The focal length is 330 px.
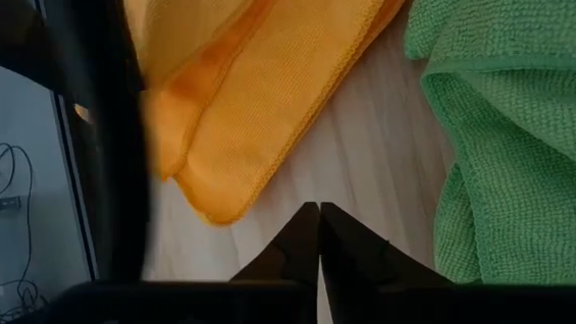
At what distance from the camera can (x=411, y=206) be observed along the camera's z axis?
0.170m

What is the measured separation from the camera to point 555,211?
12.1 centimetres

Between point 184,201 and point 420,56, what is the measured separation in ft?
0.613

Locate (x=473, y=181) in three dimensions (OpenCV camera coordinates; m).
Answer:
(0.076, 0.008, 0.133)

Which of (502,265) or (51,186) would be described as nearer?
(502,265)

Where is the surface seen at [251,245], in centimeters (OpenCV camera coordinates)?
(-2.5, 5.6, 22.1)

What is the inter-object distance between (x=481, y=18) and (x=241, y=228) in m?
0.177

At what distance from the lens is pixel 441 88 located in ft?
0.495

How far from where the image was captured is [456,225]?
145 millimetres

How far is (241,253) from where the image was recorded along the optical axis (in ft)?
0.739

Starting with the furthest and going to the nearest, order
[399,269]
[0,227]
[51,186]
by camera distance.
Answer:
[0,227] > [51,186] > [399,269]

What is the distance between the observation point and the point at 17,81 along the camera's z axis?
197.9 centimetres

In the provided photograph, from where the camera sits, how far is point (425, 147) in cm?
16.5

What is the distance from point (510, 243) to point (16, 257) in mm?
2742

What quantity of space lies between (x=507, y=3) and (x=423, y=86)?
4.7 cm

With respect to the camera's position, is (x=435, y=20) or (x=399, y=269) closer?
(x=399, y=269)

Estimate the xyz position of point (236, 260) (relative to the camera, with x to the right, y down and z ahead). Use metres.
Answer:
(-0.036, 0.068, 0.228)

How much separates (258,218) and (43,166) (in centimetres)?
219.3

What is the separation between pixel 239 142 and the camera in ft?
0.679

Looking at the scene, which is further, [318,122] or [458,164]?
[318,122]

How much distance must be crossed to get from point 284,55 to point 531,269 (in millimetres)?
156

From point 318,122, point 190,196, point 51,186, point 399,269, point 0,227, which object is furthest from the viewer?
point 0,227

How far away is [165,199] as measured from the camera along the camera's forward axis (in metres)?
0.258
